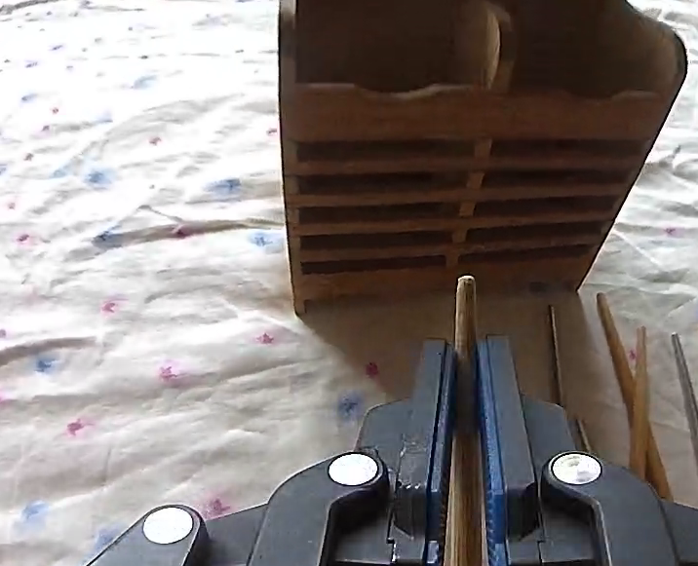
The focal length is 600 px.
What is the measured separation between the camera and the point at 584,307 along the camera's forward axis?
0.914ft

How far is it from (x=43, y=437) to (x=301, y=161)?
15.7 cm

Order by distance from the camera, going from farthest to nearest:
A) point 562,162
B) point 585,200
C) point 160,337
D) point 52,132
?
point 52,132
point 160,337
point 585,200
point 562,162

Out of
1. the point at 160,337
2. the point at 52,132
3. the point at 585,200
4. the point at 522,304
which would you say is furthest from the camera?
the point at 52,132

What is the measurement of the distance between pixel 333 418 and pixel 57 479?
118 mm

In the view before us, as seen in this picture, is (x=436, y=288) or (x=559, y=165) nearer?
(x=559, y=165)

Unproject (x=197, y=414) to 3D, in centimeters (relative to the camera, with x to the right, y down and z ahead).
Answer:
(-6.3, 5.4, 23.7)

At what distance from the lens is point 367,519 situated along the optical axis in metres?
0.077

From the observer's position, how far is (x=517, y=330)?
0.268 m

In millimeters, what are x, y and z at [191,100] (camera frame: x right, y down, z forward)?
(-103, -111, 362)

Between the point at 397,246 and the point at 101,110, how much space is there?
0.230 m

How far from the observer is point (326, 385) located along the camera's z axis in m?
0.248

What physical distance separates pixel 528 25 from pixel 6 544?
0.986 feet

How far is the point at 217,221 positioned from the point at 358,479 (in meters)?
0.238

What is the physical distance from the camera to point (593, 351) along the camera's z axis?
0.863 ft

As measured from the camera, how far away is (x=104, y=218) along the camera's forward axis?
29.7 cm

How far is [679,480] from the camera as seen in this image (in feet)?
0.723

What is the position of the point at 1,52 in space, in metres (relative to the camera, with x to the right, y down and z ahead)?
(-0.286, -0.167, 0.398)

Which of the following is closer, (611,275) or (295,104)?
(295,104)

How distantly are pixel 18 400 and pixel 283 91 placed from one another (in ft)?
0.578

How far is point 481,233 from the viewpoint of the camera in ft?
0.805

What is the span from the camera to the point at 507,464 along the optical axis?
7.8 cm
